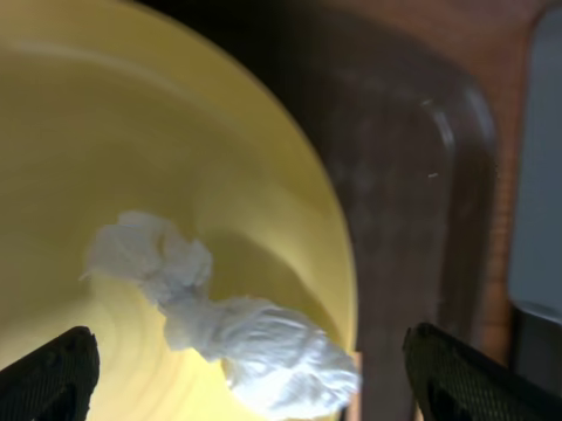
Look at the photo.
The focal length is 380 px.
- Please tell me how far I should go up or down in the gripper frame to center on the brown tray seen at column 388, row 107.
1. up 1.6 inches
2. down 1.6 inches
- 1. up 1.6 inches
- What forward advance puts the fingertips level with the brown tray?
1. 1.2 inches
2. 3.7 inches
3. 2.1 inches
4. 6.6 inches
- 2. 3.7 inches
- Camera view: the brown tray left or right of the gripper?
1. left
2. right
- 2. right
